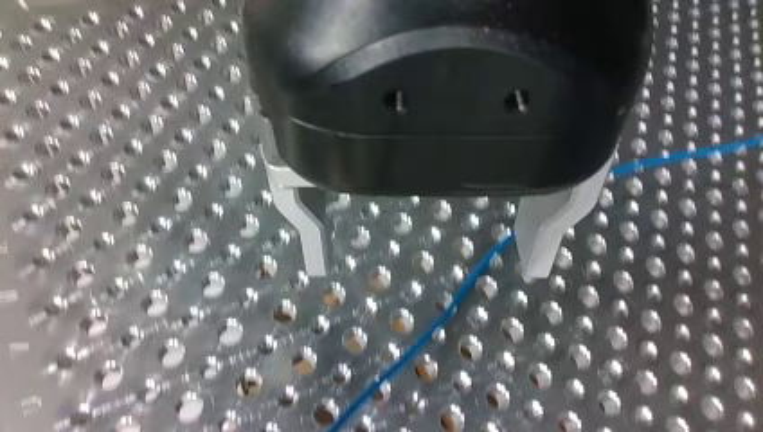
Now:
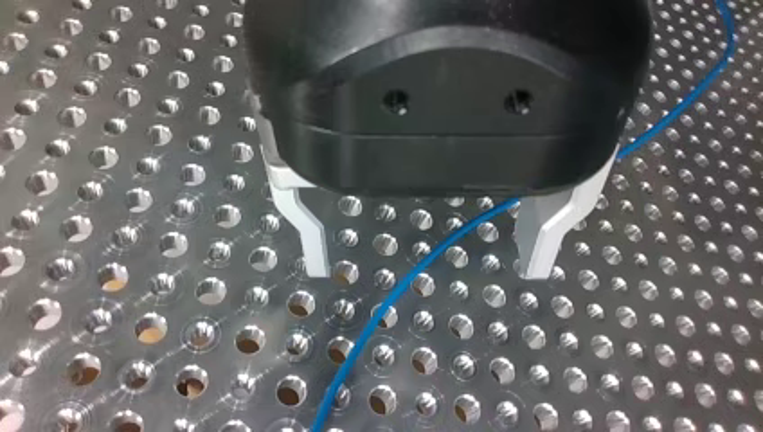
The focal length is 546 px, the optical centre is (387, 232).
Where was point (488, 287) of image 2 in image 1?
[624, 223]
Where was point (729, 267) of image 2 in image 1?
out of view
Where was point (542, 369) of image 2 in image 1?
[657, 291]
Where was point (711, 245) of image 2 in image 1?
out of view
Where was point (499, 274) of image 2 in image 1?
[635, 217]
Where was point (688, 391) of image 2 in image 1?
out of view
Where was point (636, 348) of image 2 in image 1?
[745, 301]
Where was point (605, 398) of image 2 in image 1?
[707, 327]
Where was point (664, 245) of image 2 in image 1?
out of view
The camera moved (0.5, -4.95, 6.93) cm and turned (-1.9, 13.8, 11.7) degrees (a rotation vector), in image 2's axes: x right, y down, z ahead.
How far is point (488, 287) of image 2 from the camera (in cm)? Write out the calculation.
Match in image 1: (624, 223)
Lens distortion: small
Without the rotation = (624, 223) rotated by (1.9, -13.8, -11.7) degrees = (473, 174)
Parallax in y = 174 - 287 = -113 px
Pixels from centre = 174 - 232 = -58 px
Depth = (focal length * move down - pixels from centre * move ahead) / parallax = (546 * (-4.95) - (-58) * 6.93) / (-113) = (-2702.7 - (-401.94)) / (-113) = -2300.76 / (-113) = 20.4 cm
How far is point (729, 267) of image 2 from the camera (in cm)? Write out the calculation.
Match in image 1: out of view, so can't triangulate
Estimated depth ~ 25.1 cm
